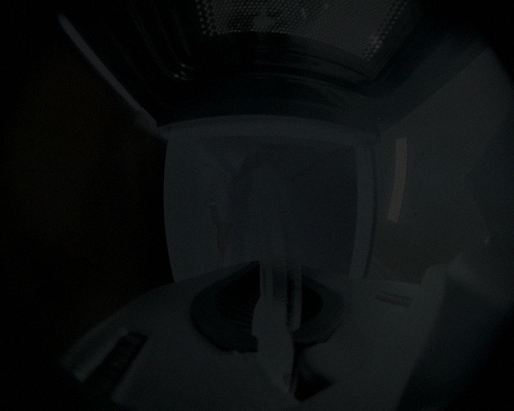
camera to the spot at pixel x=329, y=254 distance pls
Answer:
152 mm from the camera.
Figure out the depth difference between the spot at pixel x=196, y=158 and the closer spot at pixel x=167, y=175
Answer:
That's about 24 mm.
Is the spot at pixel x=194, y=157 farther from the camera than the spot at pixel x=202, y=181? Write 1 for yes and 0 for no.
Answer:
0
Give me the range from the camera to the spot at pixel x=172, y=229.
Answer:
Depth: 103 mm.
